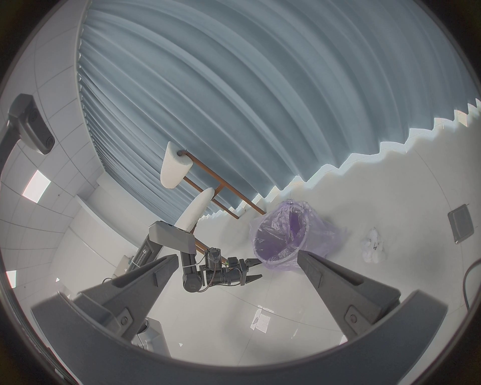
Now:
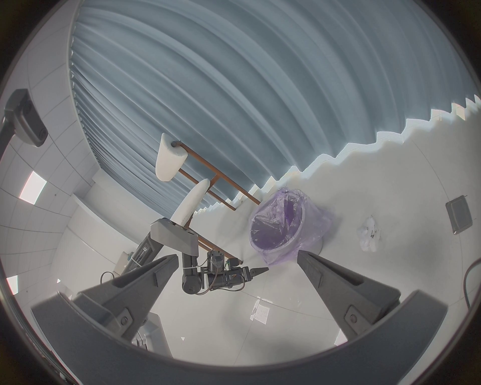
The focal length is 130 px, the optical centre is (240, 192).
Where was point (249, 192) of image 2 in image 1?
[253, 201]
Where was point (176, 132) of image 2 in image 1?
[182, 141]
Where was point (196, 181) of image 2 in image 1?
[201, 189]
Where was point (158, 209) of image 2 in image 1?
[162, 215]
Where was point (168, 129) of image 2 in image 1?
[174, 138]
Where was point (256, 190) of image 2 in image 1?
[260, 199]
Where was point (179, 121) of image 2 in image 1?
[186, 130]
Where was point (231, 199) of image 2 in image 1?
[235, 208]
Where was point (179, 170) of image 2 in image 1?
[184, 178]
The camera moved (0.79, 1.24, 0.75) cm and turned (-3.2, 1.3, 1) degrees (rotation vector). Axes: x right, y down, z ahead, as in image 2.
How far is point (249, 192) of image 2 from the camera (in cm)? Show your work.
Match in image 1: (253, 201)
Lens distortion: small
Without the rotation = (253, 201) rotated by (3.2, -1.3, -1) degrees = (250, 194)
Disparity in y = 194 - 192 = 2 px, too small to triangulate
Depth by eye ≈ 117.6 cm
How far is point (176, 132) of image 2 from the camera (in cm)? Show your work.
Match in image 1: (182, 141)
Lens distortion: too large to triangulate
Depth by eye ≈ 86.7 cm
